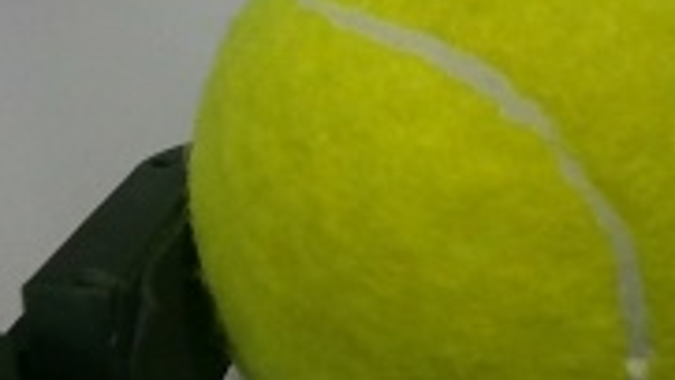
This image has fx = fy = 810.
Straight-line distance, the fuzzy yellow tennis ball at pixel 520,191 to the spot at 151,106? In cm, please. Roughly 12.5 centimetres
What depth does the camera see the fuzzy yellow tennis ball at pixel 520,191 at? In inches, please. Roughly 2.2 inches
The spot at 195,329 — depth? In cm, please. Roughly 8.4 centimetres
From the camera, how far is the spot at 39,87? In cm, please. Roughly 17.5 centimetres
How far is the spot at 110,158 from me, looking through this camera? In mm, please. Roughly 166 millimetres
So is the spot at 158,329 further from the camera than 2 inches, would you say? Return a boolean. True
